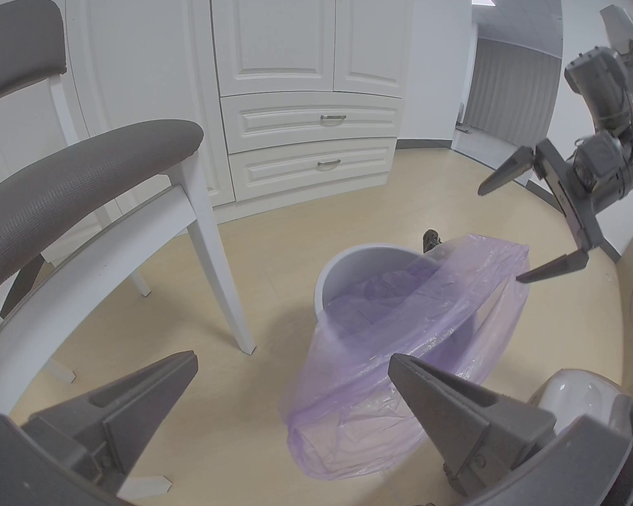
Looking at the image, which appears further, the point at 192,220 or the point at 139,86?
the point at 139,86

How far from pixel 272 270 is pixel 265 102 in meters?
0.527

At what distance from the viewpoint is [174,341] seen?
0.414m

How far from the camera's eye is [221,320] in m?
0.475

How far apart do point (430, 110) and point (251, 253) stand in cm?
208.5

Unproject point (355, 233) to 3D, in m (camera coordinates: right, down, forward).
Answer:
(0.143, -0.070, 0.772)

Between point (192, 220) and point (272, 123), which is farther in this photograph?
point (272, 123)

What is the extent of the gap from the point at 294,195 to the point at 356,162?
319 mm

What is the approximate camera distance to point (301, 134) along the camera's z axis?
702 millimetres

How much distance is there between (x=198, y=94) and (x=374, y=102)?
0.664 metres

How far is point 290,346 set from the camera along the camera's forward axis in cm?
44.6

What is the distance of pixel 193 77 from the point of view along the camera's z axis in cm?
42.1

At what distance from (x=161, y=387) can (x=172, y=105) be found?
0.690 m

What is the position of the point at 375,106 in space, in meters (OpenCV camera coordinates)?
(0.259, -0.603, 0.770)

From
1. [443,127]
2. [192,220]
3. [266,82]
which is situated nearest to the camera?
[192,220]

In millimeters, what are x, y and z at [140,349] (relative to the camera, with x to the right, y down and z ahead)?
(-415, 237, 379)

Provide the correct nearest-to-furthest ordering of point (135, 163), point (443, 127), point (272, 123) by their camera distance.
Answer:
point (135, 163) → point (272, 123) → point (443, 127)

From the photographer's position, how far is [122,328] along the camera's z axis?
0.408m

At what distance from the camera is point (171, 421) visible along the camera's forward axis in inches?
11.27

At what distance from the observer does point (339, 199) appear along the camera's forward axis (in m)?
0.962

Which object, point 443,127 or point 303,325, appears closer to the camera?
point 303,325

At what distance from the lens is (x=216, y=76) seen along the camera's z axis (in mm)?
453

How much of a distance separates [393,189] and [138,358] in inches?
49.01
